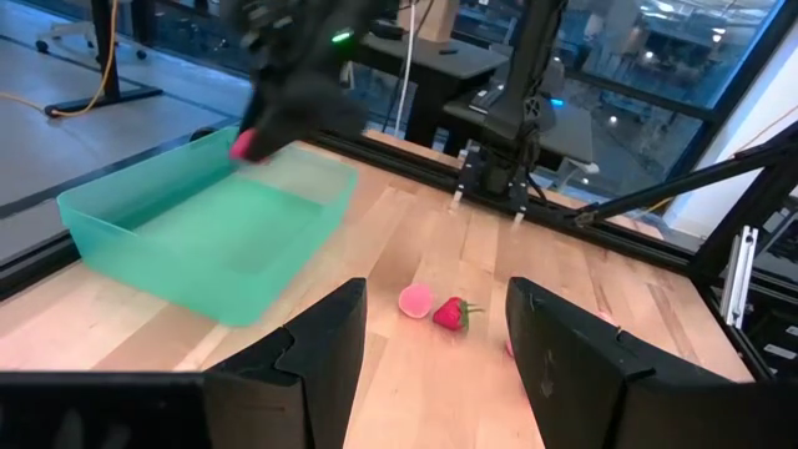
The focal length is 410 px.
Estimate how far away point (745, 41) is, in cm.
264.4
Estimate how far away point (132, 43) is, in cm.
347.8
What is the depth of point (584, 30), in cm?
289.4
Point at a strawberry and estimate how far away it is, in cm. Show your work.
Pixel: (450, 317)
Edges: (449, 329), (464, 301)
Apparent size = sqrt((464 - 449)^2 + (329 - 301)^2) = 32 px
True size ≈ 3.1 cm
Distance = focal length * true size / apparent size = 410 * 3.1 / 32 = 39.7 cm
